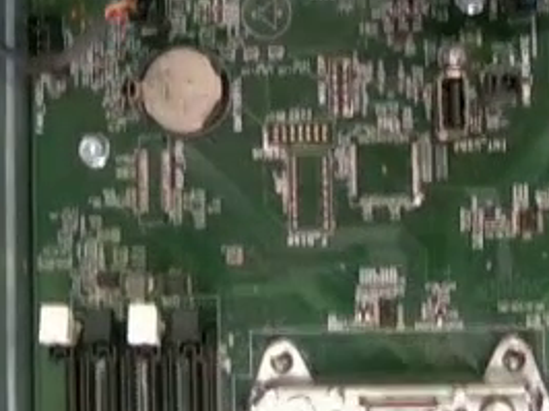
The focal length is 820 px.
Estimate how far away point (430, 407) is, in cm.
19.1
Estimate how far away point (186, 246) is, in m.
0.202
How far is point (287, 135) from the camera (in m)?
0.202
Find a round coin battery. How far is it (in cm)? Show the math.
Position in the image: (182, 89)
Opposite edges: (153, 59), (217, 123)
Span in the image = √((217 − 153)² + (123 − 59)²) = 91 px
Real span ≈ 2.2 cm
Depth = focal length × real span ÷ span in the image = 820 × 2.2 ÷ 91 = 19.8 cm
